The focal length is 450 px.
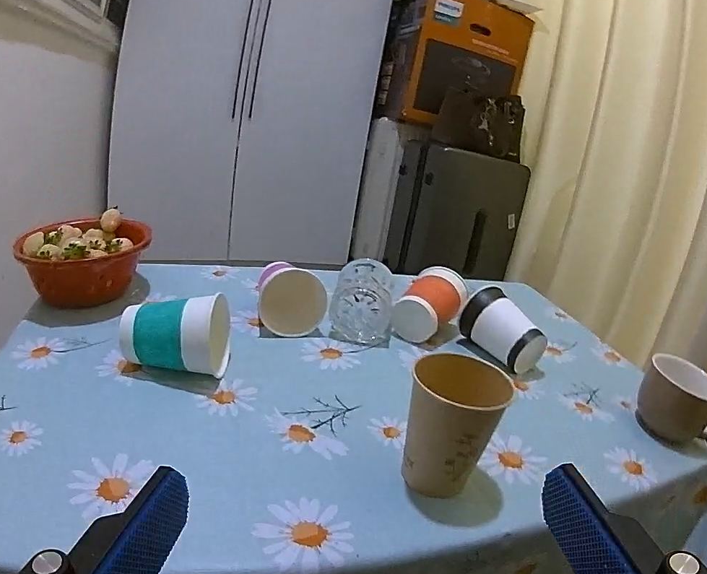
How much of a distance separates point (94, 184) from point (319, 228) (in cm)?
93.5

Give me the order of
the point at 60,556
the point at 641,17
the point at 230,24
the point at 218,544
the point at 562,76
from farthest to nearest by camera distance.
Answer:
the point at 230,24
the point at 562,76
the point at 641,17
the point at 218,544
the point at 60,556

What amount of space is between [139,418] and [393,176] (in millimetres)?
1451

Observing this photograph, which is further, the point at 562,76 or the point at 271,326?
the point at 562,76

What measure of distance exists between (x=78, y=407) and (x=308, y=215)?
1.56m

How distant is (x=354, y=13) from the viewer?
1.54 metres

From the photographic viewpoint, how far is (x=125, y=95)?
142.5 cm

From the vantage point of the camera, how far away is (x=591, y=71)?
116.1 cm

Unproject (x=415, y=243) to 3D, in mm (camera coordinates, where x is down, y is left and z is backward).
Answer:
(-147, -207, -1484)

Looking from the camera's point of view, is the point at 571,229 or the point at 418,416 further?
the point at 571,229

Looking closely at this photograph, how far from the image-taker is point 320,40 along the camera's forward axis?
1.55 m

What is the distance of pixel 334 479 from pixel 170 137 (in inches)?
62.83

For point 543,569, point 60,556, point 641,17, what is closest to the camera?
point 60,556

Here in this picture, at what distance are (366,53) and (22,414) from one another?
171.5cm

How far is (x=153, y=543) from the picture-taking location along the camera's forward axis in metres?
0.08

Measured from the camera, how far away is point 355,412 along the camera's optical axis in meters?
0.37

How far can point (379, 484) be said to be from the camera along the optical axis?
11.62 inches

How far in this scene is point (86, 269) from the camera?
0.43 meters

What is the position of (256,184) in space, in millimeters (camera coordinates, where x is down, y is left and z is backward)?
(-411, 383, -1710)

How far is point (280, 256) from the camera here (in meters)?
1.85

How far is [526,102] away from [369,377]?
4.710 feet

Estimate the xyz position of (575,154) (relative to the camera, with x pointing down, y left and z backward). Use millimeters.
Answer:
(-444, -697, -1256)

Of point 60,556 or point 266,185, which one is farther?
point 266,185
